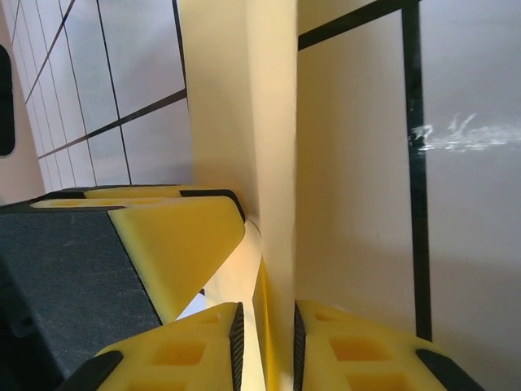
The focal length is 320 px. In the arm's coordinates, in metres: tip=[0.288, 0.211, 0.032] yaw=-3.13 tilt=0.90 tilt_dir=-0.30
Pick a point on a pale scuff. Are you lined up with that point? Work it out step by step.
Pale scuff: at (464, 134)
Going straight down, the gripper lands at: (282, 310)
Gap right in the image ≈ 0.039 m
Gap up in the image ≈ 0.052 m
Image right, in the arm's axes = (cos(yaw), sin(yaw)) = (cos(-3.13), sin(-3.13)) = (-1.000, -0.012)
Image up, in the arm's axes = (-sin(yaw), cos(yaw)) = (0.012, -1.000)
Move = gap right · image right + gap up · image up = 0.039 · (-1.000, -0.012) + 0.052 · (0.012, -1.000) = (-0.038, -0.052) m
Goal = tip + move = (0.288, 0.211) + (-0.038, -0.052) = (0.250, 0.159) m
Distance to move = √((-0.038)² + (-0.052)²) = 0.064 m
Lined up (within 0.02 m)? 0.064 ≥ 0.02, so no
